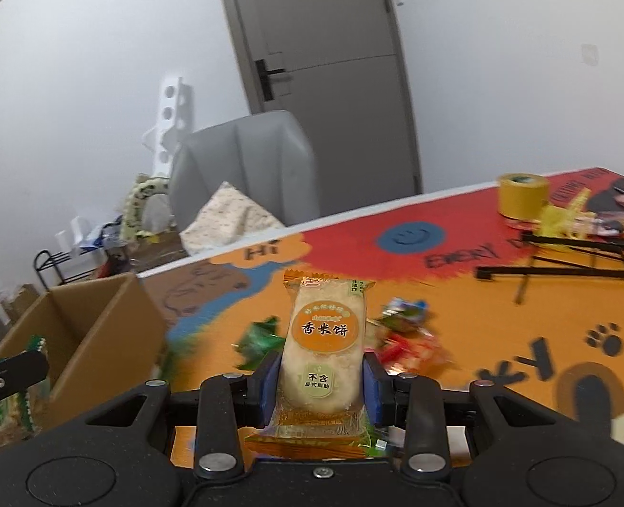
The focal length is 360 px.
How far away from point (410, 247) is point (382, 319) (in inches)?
7.02

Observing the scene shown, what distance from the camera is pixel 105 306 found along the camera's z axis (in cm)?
35.0

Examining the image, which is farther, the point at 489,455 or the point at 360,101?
the point at 360,101

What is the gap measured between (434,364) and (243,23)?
6.266 feet

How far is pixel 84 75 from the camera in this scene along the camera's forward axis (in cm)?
155.5

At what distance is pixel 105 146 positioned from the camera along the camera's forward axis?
1.76 metres

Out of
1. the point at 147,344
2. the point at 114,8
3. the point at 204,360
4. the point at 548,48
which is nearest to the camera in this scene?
the point at 147,344

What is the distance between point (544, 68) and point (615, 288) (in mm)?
774

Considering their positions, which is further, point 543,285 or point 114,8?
point 114,8

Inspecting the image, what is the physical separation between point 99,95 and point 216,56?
0.71m

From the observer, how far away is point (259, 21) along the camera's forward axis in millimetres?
1586

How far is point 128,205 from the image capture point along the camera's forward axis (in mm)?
1559

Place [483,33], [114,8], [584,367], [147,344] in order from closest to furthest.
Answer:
1. [584,367]
2. [147,344]
3. [483,33]
4. [114,8]

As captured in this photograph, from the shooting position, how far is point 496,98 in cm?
103.1

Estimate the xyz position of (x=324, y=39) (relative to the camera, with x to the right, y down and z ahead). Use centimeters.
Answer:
(5.6, -114.5, 166.7)

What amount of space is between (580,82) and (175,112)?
1.76 m

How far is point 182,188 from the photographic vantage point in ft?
3.43

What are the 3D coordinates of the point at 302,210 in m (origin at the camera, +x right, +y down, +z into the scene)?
(-0.028, -0.124, 1.029)

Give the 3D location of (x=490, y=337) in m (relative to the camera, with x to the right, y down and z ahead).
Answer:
(0.159, 0.073, 0.285)

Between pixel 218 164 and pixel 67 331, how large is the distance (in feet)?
2.64

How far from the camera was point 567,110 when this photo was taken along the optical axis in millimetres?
705

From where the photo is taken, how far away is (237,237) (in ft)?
3.43

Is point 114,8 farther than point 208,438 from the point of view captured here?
Yes
